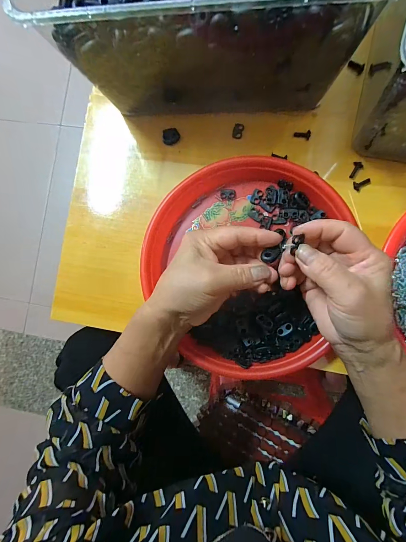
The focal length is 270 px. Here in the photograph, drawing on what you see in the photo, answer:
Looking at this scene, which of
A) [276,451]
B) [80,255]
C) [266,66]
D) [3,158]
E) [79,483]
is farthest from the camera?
[3,158]

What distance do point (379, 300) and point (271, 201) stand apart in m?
0.162

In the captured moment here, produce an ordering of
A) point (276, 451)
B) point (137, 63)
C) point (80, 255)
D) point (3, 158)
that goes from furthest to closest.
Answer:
1. point (3, 158)
2. point (276, 451)
3. point (80, 255)
4. point (137, 63)

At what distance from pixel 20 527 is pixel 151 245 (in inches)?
10.23

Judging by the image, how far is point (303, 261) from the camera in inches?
8.58

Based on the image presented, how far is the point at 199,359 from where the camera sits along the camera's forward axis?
0.973 ft

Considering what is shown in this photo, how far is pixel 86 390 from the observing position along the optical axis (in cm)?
27.0

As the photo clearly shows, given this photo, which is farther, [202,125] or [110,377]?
[202,125]

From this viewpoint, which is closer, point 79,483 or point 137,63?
point 79,483

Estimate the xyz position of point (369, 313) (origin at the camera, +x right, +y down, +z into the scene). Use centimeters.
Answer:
(12.4, 3.2, 19.6)

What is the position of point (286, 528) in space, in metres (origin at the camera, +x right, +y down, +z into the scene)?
(0.072, 0.222, 0.222)

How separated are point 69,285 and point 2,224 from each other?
4.946ft

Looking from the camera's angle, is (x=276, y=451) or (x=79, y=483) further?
(x=276, y=451)

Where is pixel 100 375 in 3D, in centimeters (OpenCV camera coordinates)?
(-10.0, 10.3, 26.6)

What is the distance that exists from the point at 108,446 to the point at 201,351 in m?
0.128

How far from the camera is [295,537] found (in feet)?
0.700

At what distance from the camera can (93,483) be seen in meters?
0.245

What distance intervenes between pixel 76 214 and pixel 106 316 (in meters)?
0.142

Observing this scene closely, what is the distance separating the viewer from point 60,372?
364mm

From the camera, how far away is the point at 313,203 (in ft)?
1.010

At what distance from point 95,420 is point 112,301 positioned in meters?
0.159

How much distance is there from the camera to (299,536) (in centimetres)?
21.3

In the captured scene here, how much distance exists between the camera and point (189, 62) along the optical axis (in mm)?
303
